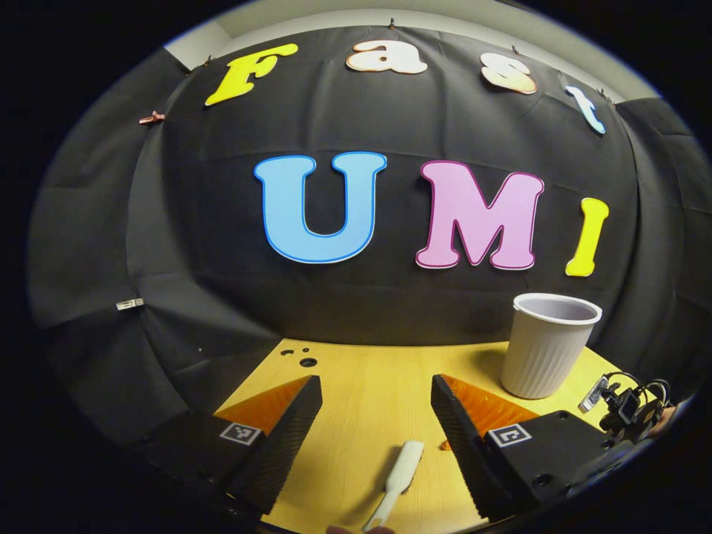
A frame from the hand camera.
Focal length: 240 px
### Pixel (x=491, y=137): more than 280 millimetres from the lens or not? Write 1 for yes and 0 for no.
1

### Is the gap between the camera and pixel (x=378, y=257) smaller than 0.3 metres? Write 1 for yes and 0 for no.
0

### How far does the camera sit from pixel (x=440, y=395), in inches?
Roughly 4.1 inches from the viewpoint.

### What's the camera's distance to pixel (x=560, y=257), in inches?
18.1 inches from the camera.

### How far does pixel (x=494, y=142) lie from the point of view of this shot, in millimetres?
That's 405 millimetres.

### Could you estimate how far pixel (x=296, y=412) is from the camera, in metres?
I'd estimate 0.084 metres.

